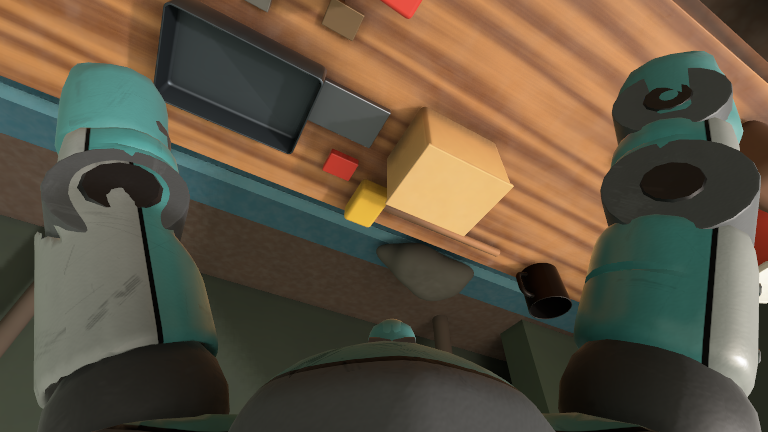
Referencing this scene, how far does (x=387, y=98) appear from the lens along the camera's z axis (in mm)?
615

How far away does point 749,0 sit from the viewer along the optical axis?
4.450 feet

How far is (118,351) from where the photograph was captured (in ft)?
0.173

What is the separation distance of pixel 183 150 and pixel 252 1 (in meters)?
1.494

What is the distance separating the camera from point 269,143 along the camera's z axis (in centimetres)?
62.3

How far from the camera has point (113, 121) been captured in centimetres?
8.0

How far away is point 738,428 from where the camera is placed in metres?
0.046

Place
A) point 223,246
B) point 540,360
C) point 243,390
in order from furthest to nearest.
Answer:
point 540,360 → point 223,246 → point 243,390

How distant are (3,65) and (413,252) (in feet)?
5.625

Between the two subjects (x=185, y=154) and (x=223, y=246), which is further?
(x=223, y=246)

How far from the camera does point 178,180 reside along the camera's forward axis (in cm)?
7.7

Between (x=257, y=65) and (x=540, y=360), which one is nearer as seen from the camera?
(x=257, y=65)

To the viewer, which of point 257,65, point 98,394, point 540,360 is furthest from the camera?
point 540,360

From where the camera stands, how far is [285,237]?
2235mm

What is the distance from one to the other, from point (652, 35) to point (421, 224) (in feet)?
1.597

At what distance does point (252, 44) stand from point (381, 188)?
1.082 ft

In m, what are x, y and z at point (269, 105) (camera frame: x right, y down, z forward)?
(-0.191, -0.184, 0.621)

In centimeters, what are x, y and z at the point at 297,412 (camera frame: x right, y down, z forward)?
(-0.7, 1.6, 3.0)

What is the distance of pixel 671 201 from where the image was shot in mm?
65

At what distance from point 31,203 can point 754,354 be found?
2.828 metres

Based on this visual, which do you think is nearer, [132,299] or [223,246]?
[132,299]

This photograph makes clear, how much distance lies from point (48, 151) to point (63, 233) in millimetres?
2388

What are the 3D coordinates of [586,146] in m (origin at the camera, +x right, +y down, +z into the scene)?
(0.368, -0.126, 0.677)
